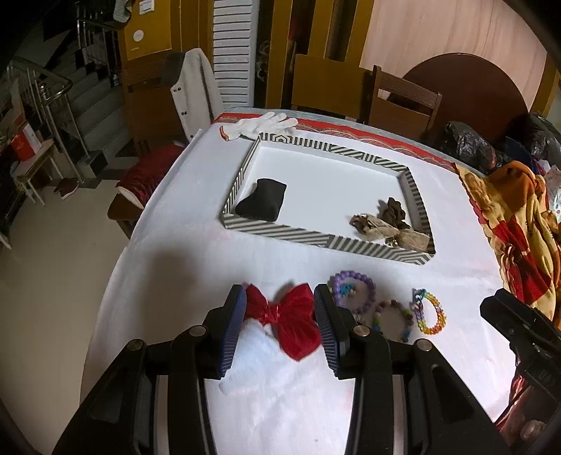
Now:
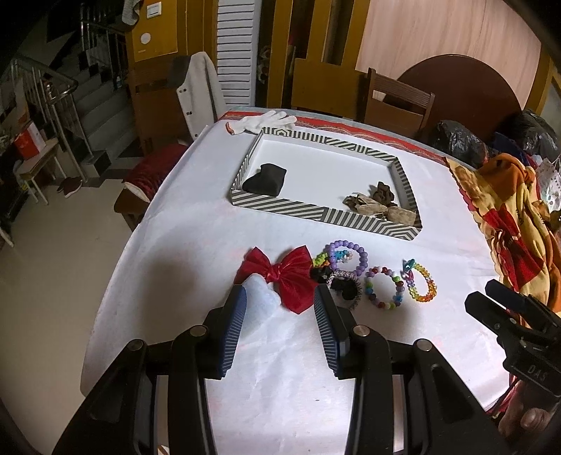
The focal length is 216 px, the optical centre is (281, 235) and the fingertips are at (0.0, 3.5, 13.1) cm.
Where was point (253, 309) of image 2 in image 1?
[249, 358]
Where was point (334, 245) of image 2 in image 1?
[339, 277]
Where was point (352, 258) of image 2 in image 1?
[359, 293]
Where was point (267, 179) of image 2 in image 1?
[263, 202]
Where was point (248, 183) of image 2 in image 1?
[242, 206]
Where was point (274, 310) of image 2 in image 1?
[272, 358]
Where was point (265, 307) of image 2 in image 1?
[263, 357]
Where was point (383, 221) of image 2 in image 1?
[394, 247]
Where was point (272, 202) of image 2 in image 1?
[270, 227]
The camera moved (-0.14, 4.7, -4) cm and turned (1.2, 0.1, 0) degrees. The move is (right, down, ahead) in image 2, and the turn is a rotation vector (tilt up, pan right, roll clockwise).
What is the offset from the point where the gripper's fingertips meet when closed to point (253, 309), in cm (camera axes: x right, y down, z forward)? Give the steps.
In image 1: (249, 358)
Lens distortion: too large to triangulate
Estimated depth ≈ 22.2 cm
Right of the camera ≈ -3.0 cm
Down from the camera ≈ 8.1 cm
Offset = (right, down, depth) - fingertips = (-3.0, 8.1, 22.2) - (0.0, 3.5, 13.1) = (-3.0, 4.6, 9.1) cm
Between the fingers? no
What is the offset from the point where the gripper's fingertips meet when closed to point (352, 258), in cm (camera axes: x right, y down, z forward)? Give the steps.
In image 1: (359, 293)
Lens distortion: small
With the camera's turn undone = (359, 293) rotated by (-1.2, -0.1, 0) degrees = (359, 298)
Disparity in y = 298 - 258 = 40 px
Pixels from centre = 298 - 235 = 63 px
Depth = (focal length · move down - pixels from centre · move ahead) / disparity = (216 · 4.7 - 63 · (-4)) / 40 = (1015.2 - (-252)) / 40 = 1267.2 / 40 = 31.7 cm
Right of the camera ≈ 11.0 cm
Down from the camera ≈ 3.7 cm
Offset = (right, down, depth) - fingertips = (11.0, 3.7, 31.7) - (0.0, 3.5, 13.1) = (11.0, 0.2, 18.6) cm
Between the fingers? no
